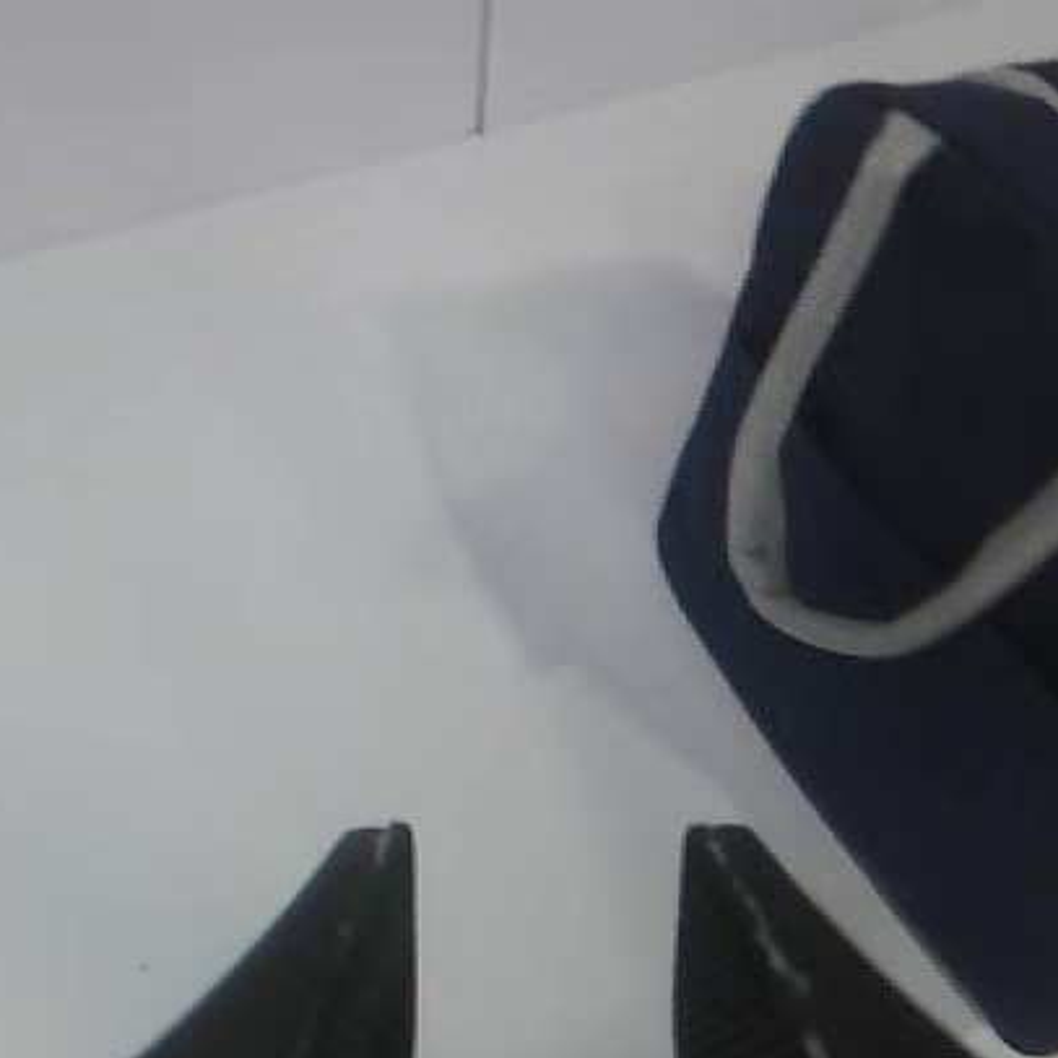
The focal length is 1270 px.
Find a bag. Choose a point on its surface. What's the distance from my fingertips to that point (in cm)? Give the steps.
Where the fingertips would meet: at (554, 959), depth ≈ 12.0 cm
Bag: at (1007, 531), depth ≈ 31.2 cm
Forward = object depth - fingertip depth = 31.2 - 12.0 = 19.2 cm
Right of the fingertips ≈ 11.4 cm
Down from the fingertips ≈ -4.8 cm
Straight-line distance = √(forward² + right² + down²) = √(19.2² + 11.4² + (-4.8)²) = 22.8 cm
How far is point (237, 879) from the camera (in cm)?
42.5
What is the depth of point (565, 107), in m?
0.675
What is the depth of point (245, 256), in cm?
61.4
